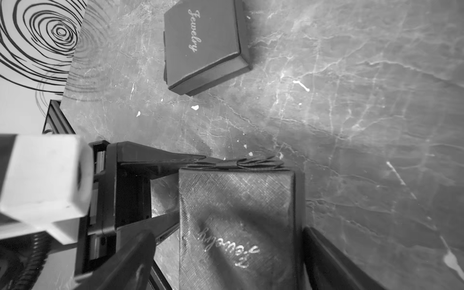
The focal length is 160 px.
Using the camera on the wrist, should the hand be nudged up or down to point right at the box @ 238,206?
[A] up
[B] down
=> A
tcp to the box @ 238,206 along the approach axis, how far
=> 7mm
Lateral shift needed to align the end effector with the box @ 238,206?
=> right by 6mm
